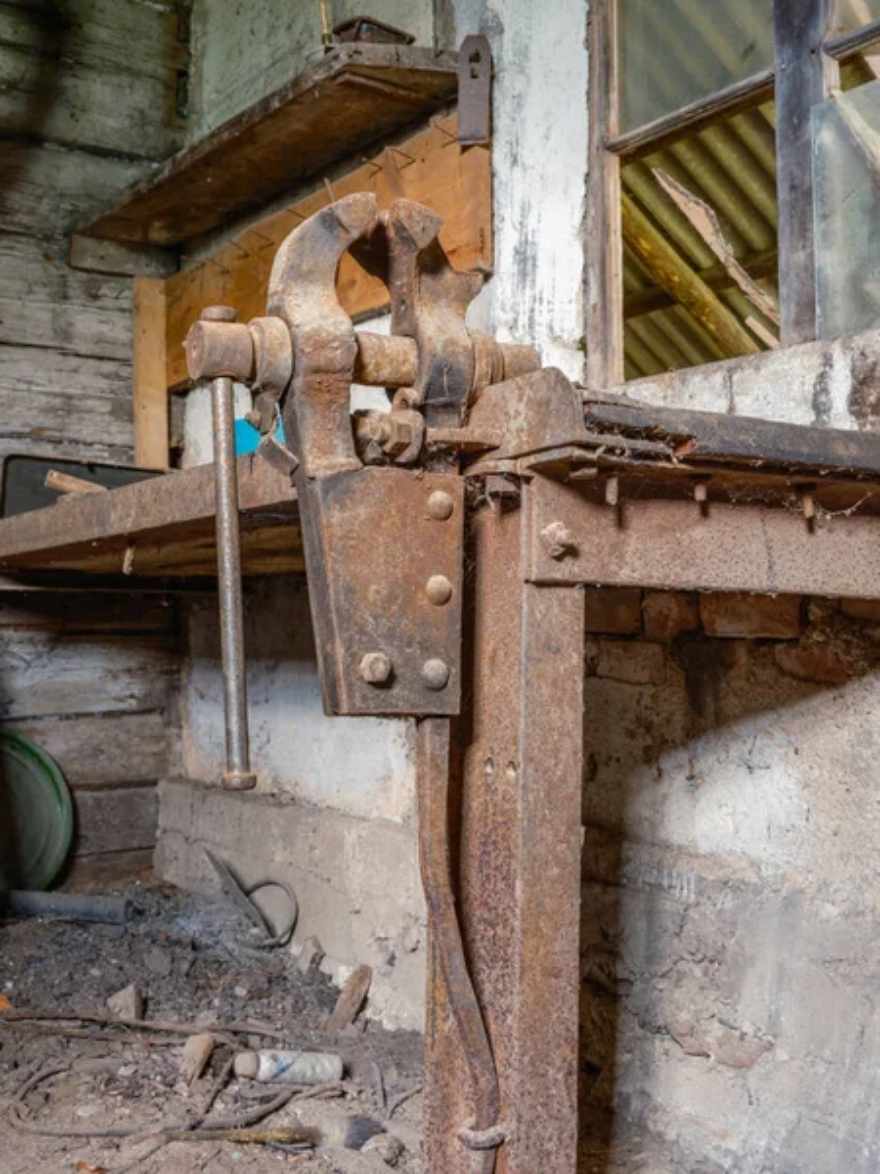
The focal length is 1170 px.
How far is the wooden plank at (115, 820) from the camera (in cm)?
455.5
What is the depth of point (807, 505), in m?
1.77
